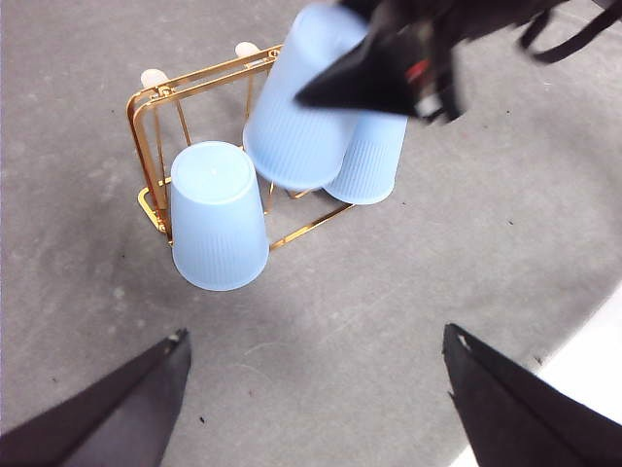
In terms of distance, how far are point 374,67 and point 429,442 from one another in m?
0.31

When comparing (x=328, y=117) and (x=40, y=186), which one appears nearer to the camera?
(x=328, y=117)

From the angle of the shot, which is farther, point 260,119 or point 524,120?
point 524,120

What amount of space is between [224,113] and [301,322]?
27.6cm

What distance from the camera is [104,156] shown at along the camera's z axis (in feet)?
1.55

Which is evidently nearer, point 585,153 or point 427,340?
point 427,340

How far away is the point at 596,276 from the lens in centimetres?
50.1

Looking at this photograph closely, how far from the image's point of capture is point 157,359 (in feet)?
0.34

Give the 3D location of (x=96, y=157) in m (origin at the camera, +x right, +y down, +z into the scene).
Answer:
(-0.235, -0.082, 0.472)

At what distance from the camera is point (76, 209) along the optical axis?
1.434 ft

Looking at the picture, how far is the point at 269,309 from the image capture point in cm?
41.8

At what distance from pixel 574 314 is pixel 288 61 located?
40.1cm

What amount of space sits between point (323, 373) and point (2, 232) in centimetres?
32.5

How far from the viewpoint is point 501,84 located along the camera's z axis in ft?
2.13

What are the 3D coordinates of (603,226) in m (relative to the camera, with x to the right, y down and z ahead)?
(0.347, -0.010, 0.541)

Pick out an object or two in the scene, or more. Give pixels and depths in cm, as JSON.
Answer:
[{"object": "rack", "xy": [147, 108], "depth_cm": 30.2}]

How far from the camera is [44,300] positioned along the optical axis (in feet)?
1.28

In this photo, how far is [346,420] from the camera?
380 mm
